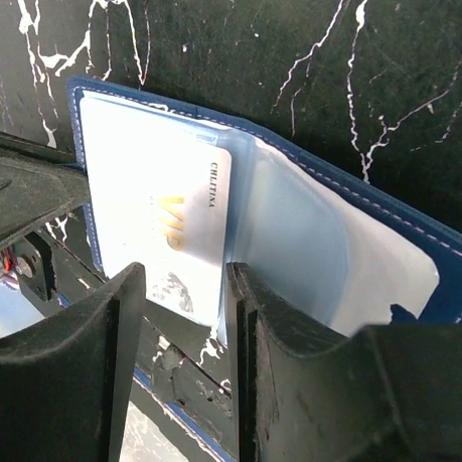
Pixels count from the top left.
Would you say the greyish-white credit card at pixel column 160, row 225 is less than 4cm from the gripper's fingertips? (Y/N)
Y.
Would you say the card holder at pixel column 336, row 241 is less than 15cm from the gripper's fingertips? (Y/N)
Y.
